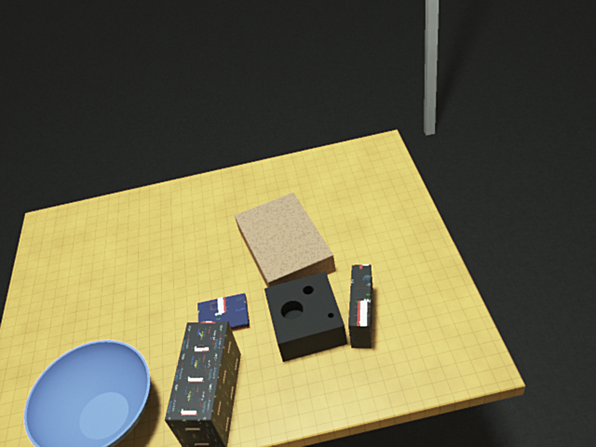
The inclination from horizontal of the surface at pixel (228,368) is 90°.
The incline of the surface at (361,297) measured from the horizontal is 0°.
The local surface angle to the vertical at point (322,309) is 90°.
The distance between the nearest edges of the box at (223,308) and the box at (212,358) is 3.3 cm.
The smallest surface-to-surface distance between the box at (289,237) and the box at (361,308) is 5.2 cm.
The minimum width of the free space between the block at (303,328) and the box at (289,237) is 1.6 cm.
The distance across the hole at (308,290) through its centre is 1.9 cm.
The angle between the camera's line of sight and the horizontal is 45°.
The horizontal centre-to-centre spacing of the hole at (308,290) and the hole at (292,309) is 4.6 cm.
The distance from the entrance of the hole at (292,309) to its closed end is 2.8 cm.
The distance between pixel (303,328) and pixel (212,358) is 15.3 cm.
